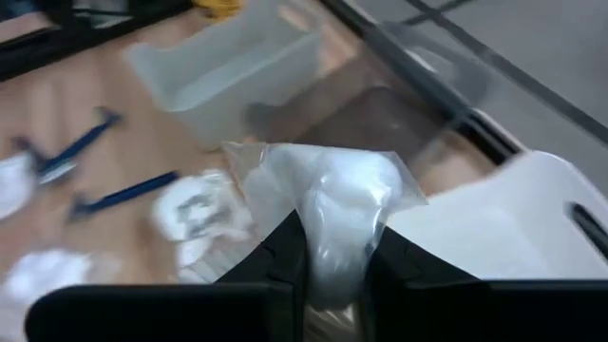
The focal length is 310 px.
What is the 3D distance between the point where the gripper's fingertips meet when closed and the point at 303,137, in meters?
0.252

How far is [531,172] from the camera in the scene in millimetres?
229

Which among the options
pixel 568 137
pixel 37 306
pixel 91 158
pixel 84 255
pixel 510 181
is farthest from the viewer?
pixel 568 137

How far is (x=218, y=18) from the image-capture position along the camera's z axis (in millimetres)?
447

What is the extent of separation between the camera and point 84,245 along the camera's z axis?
12.29 inches

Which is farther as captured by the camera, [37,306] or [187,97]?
[187,97]

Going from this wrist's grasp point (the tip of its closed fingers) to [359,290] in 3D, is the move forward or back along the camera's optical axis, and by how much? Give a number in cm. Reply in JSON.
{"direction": "back", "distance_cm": 2.7}

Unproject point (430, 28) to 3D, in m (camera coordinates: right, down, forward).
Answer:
(0.733, -0.809, 1.757)

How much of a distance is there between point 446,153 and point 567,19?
201.9 centimetres

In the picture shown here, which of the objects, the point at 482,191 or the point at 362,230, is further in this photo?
the point at 482,191

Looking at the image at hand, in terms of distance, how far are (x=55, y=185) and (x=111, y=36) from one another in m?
0.278

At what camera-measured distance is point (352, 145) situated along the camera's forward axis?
1.117ft

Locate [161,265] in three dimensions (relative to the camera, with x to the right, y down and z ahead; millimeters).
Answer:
(-135, 91, 294)

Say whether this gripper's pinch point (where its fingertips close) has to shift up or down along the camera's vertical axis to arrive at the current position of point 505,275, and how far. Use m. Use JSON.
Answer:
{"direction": "down", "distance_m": 0.067}

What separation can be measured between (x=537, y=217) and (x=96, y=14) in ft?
2.078

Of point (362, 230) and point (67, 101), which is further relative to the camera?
point (67, 101)

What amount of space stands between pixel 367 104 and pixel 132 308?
360mm

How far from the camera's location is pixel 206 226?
287 mm

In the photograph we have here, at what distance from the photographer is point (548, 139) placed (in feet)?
4.175

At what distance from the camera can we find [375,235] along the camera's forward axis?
79mm

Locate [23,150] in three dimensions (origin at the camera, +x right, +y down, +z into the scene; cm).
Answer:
(-34.5, -2.4, 37.9)

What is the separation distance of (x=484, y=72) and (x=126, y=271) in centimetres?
37.4

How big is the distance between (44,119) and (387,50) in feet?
1.503

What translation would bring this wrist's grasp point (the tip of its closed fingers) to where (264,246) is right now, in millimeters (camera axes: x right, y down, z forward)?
(-20, 0, -36)

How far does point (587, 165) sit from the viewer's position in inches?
46.62

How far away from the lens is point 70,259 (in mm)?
288

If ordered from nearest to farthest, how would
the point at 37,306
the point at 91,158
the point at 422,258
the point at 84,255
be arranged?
the point at 37,306 → the point at 422,258 → the point at 84,255 → the point at 91,158
